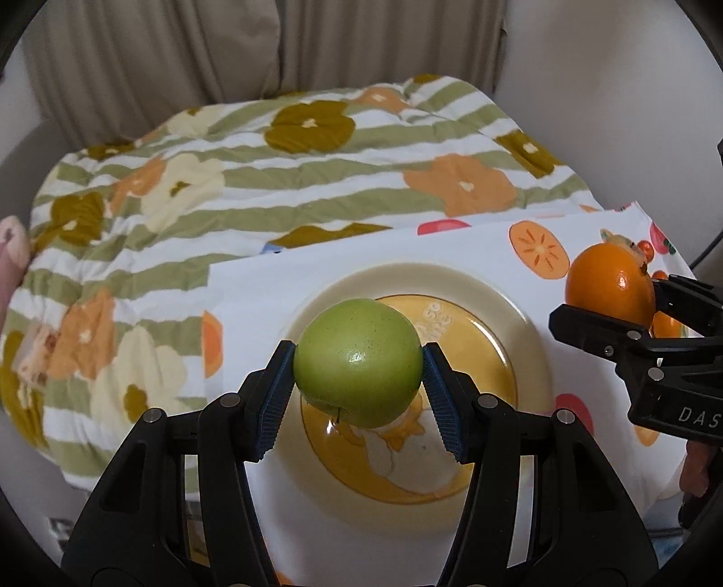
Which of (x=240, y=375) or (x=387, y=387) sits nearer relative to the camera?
(x=387, y=387)

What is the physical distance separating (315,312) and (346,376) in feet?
0.343

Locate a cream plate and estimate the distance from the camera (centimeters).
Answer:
(529,343), 17.8 centimeters

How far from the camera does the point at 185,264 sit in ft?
1.569

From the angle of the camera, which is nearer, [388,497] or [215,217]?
[388,497]

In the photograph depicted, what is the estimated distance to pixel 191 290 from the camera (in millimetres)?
451

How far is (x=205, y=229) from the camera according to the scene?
522 mm

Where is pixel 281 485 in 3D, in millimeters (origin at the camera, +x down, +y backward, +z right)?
(140, -142, -52)

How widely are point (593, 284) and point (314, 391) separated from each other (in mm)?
131

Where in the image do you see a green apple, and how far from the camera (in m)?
(357, 361), 0.092 m

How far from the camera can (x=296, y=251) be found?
10.78 inches

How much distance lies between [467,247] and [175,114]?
47.10 inches

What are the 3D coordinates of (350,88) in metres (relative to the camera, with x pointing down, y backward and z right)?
(-0.778, -0.967, -0.037)

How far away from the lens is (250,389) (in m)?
0.082

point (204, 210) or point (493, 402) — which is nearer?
point (493, 402)

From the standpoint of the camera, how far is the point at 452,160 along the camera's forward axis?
0.644 meters

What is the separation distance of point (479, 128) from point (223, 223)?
856 millimetres

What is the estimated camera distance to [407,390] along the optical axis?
9.7 cm

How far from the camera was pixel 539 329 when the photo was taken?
0.213 m
